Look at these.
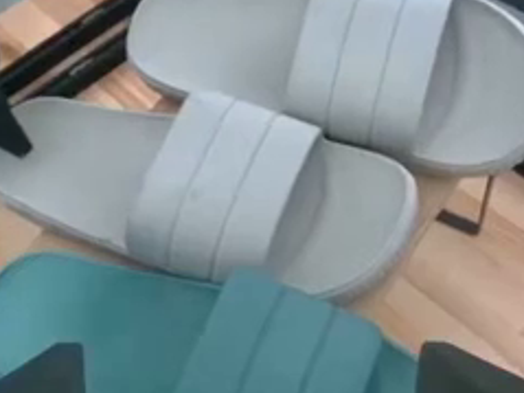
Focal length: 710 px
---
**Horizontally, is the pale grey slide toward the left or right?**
right

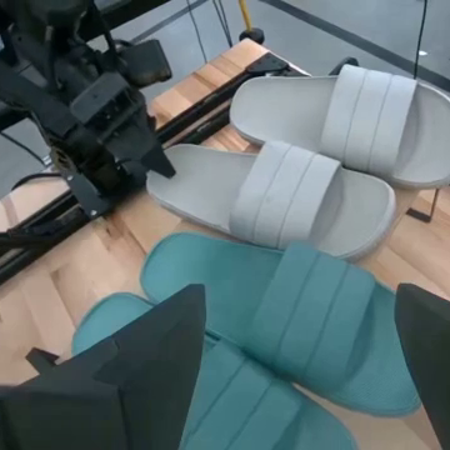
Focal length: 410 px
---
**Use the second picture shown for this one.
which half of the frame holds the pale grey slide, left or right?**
right

